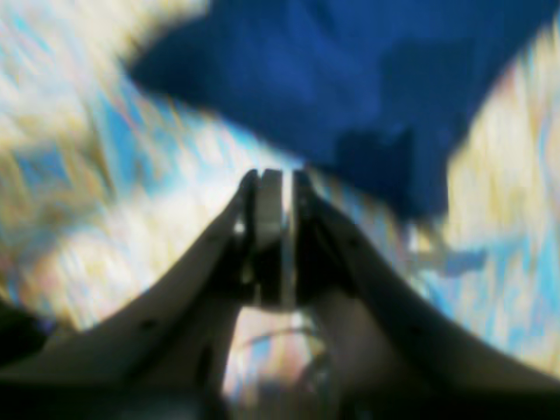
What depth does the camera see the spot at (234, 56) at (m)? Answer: 0.201
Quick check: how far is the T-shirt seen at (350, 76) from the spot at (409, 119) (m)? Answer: 0.048
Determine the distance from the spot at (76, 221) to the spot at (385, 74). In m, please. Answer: 0.221
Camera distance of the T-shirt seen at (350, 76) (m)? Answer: 0.205
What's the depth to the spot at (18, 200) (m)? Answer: 0.203
